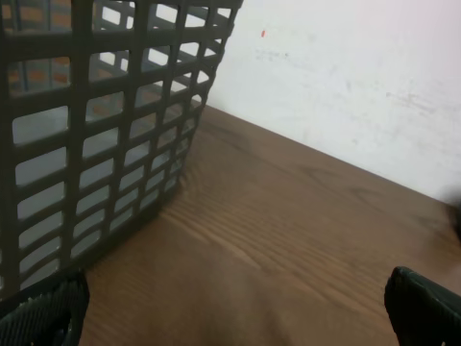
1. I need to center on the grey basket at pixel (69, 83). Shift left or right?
left
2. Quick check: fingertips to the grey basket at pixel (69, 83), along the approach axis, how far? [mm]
around 71 mm
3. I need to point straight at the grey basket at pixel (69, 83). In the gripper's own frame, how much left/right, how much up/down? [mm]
left 73 mm; up 47 mm
